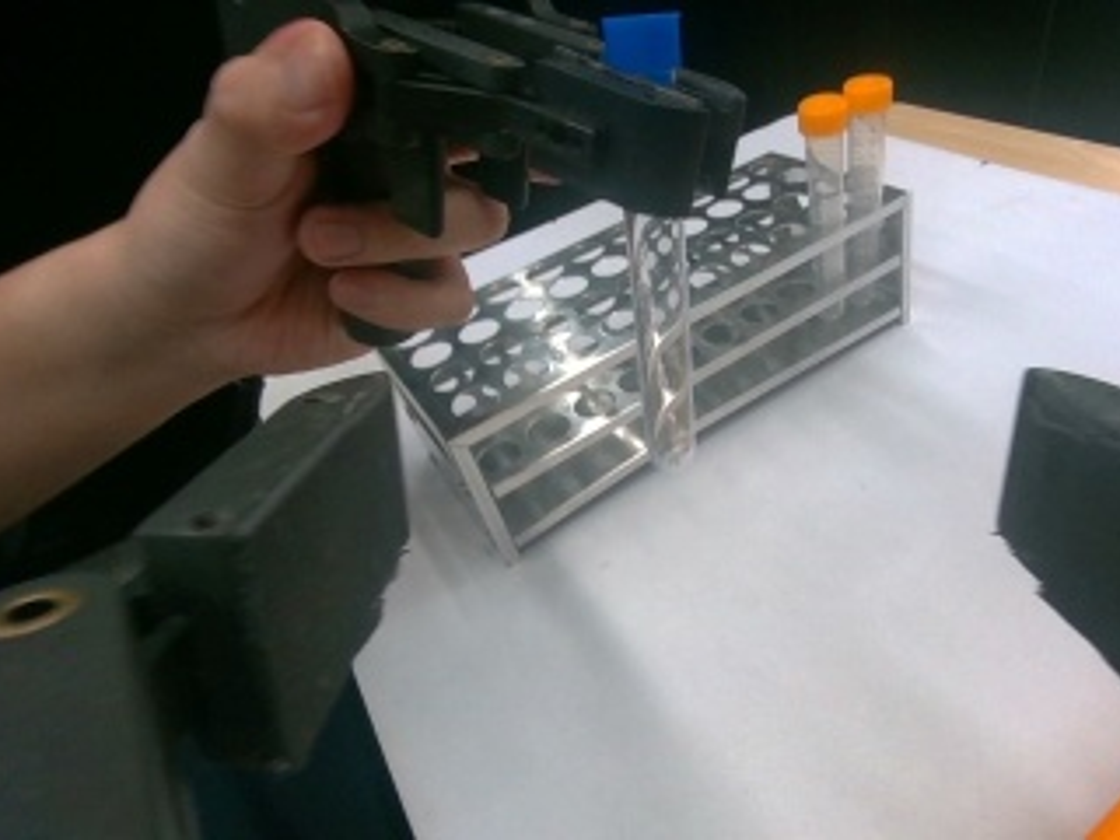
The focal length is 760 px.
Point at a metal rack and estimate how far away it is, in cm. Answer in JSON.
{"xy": [512, 379], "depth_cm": 30.4}
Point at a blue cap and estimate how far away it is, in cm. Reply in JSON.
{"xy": [642, 36], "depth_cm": 16.3}
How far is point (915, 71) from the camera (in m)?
1.25
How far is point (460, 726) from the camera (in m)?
0.27
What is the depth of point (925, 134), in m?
0.63
